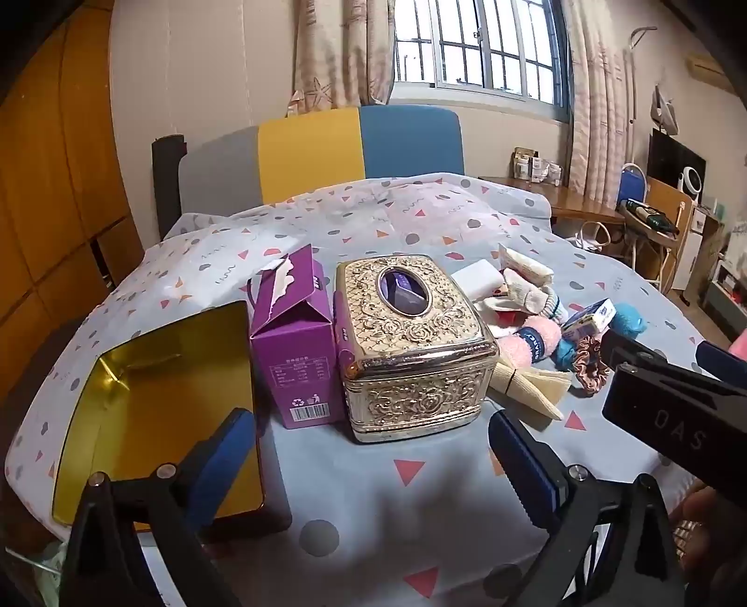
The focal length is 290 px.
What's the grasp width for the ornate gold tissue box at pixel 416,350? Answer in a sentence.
The real width of the ornate gold tissue box at pixel 416,350 is roughly 0.116 m.
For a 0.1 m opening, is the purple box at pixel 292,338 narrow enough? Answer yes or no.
yes
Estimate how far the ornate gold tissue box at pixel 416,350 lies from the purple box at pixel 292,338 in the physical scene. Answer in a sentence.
distance from the purple box at pixel 292,338 to the ornate gold tissue box at pixel 416,350 is roughly 0.086 m
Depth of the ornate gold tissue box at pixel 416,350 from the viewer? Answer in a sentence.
As far as I can tell, the ornate gold tissue box at pixel 416,350 is 0.195 m from the camera.
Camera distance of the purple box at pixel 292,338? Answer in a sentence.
The scene depth at the purple box at pixel 292,338 is 0.195 m.
